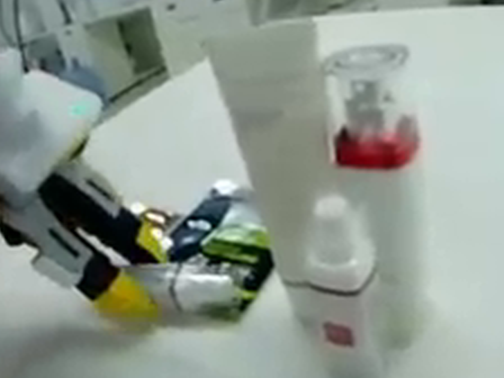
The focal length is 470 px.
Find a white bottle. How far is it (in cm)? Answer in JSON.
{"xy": [343, 253], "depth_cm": 19.6}
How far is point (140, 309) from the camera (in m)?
0.32
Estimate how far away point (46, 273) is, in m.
0.28
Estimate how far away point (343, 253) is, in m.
0.20
